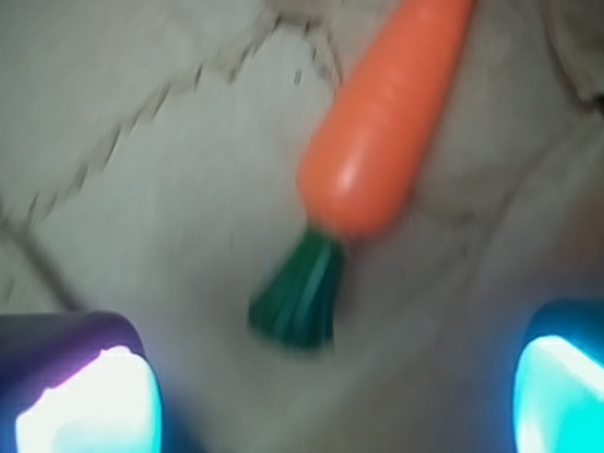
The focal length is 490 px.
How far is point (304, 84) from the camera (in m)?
0.152
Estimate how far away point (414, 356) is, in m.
0.145
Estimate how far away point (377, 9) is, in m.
0.150
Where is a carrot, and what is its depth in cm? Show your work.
Position in the image: (392, 119)
Endpoints: (332, 107), (424, 153)
Apparent size = √((424 - 332)² + (153 - 107)²) = 103 px
True size ≈ 2.9 cm
Distance = focal length · true size / apparent size = 490 · 2.9 / 103 = 13.8 cm
